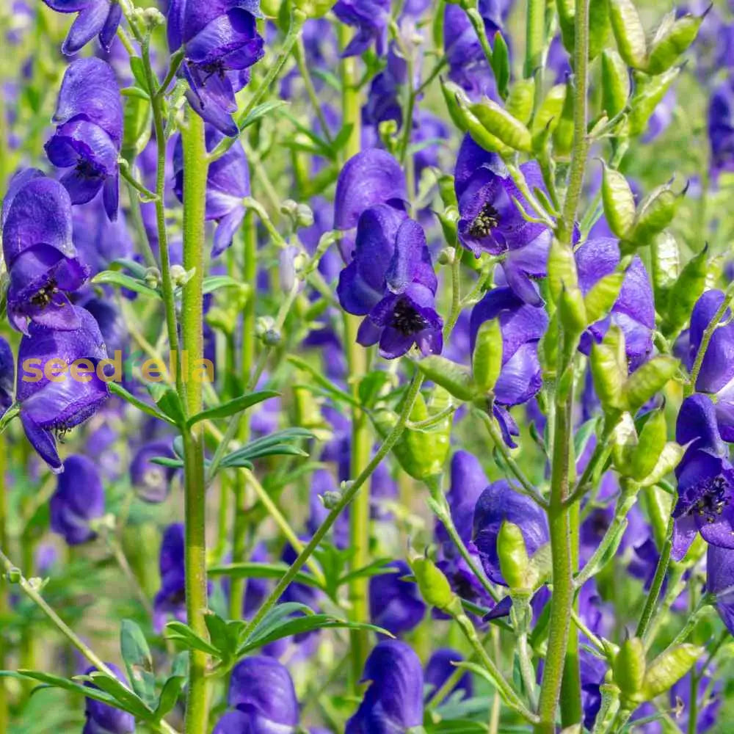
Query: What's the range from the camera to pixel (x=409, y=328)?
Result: roughly 38.4 centimeters
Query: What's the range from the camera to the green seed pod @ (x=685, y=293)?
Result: roughly 37.6 centimeters
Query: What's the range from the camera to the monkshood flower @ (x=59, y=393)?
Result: roughly 38.5 centimeters
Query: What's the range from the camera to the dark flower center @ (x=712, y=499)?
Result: roughly 35.9 centimeters
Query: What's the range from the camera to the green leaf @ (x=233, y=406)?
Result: roughly 37.7 centimeters
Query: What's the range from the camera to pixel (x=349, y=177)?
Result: roughly 43.1 centimeters
